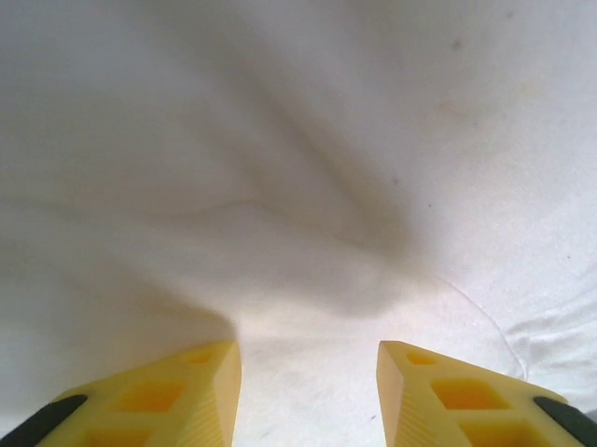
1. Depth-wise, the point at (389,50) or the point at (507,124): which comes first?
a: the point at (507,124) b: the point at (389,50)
b
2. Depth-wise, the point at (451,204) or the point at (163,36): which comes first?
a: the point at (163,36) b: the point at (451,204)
a
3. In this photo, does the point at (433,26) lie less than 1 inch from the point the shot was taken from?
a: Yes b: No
b
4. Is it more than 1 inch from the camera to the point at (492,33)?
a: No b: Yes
b
